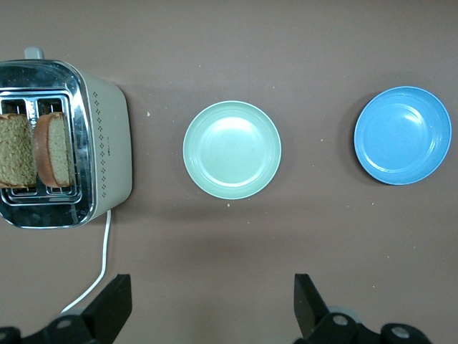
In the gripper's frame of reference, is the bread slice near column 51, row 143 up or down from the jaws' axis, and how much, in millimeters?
up 86 mm
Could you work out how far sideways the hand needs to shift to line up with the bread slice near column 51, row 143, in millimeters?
left 228 mm
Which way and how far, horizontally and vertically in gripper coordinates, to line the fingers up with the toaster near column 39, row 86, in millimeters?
left 262 mm / up 167 mm
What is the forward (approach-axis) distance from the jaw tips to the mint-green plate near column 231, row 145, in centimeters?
42.0 cm
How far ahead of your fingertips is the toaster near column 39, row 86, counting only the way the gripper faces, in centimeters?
23.9 cm
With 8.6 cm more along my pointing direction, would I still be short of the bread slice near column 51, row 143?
yes
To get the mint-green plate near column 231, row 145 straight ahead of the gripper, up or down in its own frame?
up
